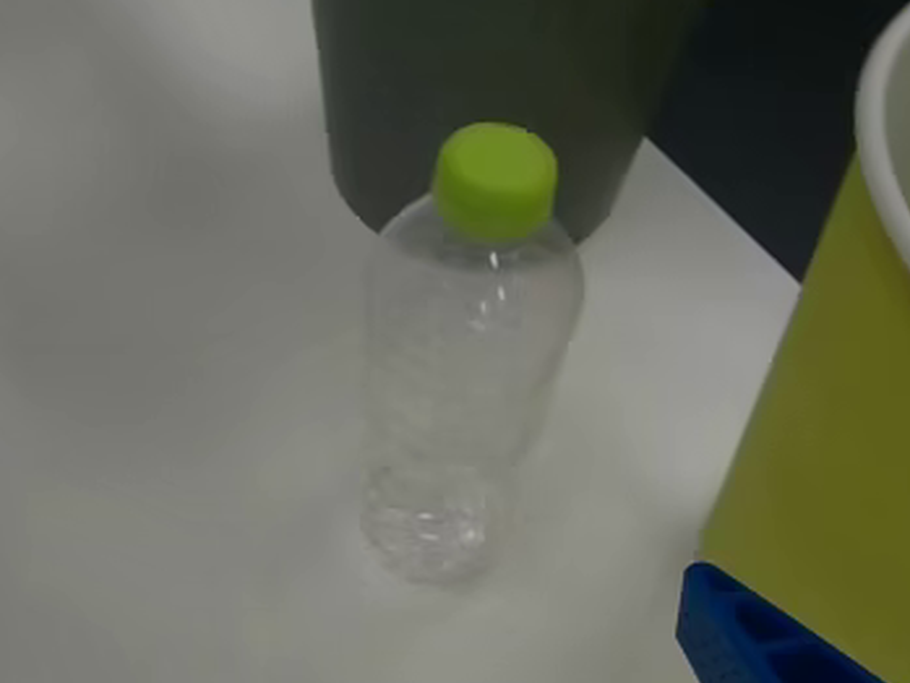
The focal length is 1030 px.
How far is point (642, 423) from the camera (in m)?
0.456
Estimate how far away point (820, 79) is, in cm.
173.6
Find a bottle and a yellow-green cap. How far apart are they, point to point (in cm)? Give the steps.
Bottle: pixel (473, 314), depth ≈ 27.9 cm
Yellow-green cap: pixel (488, 181), depth ≈ 26.2 cm
Difference across the image ≈ 3.4 cm
Depth difference = 27.9 - 26.2 = 1.7 cm
Distance = sqrt(difference across the image^2 + depth difference^2) = sqrt(3.4^2 + 1.7^2) = 3.8 cm
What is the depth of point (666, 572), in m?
0.412
